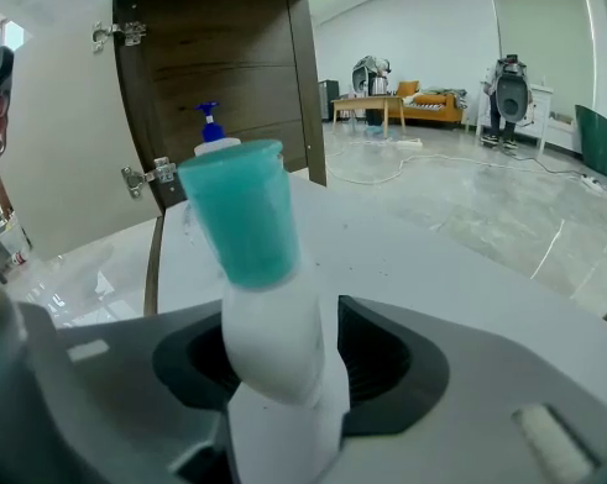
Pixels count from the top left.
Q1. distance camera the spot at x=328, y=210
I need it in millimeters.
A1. Looks like 264 millimetres.

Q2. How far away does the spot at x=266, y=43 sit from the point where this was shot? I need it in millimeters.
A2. The camera is 273 millimetres from the spot at x=266, y=43.

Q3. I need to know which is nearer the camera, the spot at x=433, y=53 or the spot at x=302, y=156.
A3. The spot at x=302, y=156, it seems.

